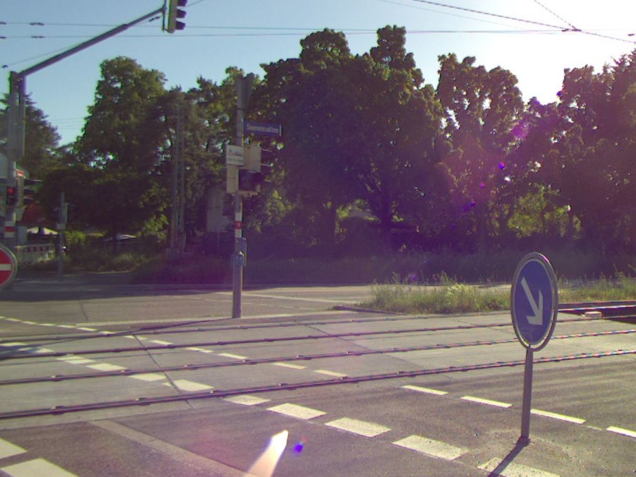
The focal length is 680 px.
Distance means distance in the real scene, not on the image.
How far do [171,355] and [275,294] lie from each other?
8.88 m

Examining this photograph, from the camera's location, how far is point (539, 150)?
118 ft

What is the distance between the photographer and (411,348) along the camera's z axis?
8.50 meters

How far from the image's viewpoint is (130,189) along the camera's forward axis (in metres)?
37.3

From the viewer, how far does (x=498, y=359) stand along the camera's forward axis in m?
7.79

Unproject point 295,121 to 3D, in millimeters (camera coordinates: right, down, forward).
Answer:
(-895, -5142, 31629)

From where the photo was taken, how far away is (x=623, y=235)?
52790 mm

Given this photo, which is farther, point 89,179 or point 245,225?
point 245,225

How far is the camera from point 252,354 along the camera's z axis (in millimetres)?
8402

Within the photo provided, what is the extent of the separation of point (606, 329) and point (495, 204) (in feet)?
147

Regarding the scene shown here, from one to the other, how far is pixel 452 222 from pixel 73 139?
4384 centimetres

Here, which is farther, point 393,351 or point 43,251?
point 43,251

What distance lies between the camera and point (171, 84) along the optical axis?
62051 mm

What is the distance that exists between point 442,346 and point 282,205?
1640 inches

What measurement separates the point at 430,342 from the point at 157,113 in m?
55.6

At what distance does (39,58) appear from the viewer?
779 inches

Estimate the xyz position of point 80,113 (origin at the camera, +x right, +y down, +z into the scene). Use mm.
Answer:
(-23321, -12138, 73534)

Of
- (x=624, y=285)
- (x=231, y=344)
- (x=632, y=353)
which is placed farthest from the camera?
(x=624, y=285)

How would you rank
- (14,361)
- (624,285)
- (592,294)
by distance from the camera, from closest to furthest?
1. (14,361)
2. (592,294)
3. (624,285)

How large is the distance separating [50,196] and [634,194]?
136 feet

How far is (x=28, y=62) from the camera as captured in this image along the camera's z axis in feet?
66.0

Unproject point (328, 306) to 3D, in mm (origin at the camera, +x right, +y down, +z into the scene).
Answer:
(246, 1300, 13590)

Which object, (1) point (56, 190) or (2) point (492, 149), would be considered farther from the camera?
(2) point (492, 149)
